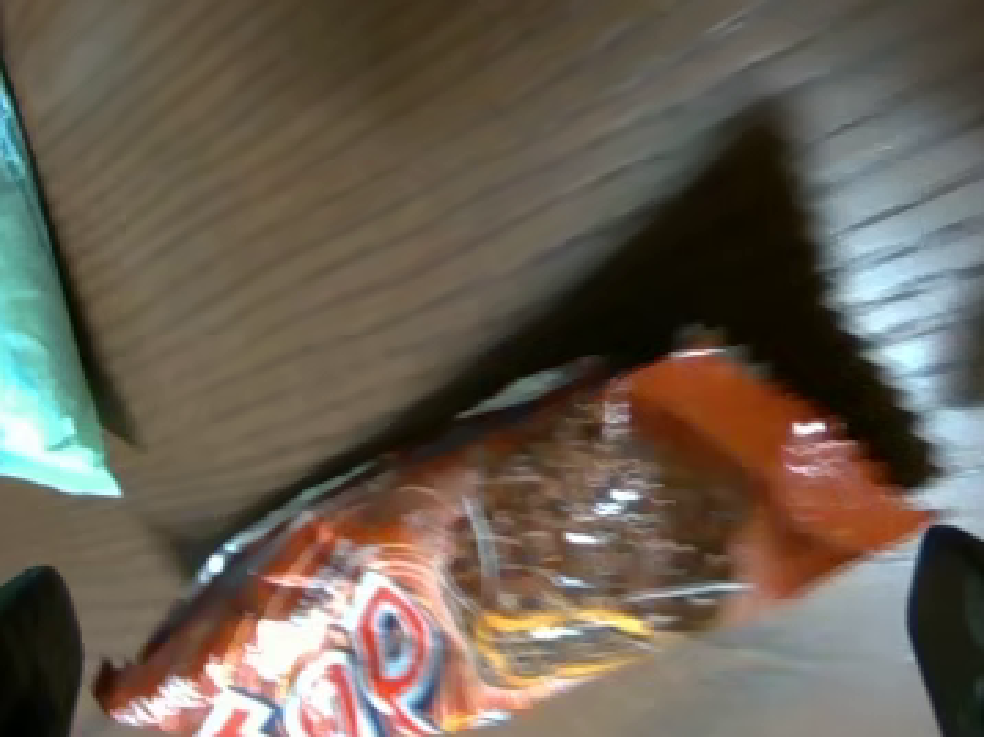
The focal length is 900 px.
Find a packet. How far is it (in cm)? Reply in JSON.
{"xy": [633, 507], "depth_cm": 10.7}
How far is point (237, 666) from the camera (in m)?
0.17
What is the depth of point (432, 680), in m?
0.14
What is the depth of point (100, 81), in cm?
14.2
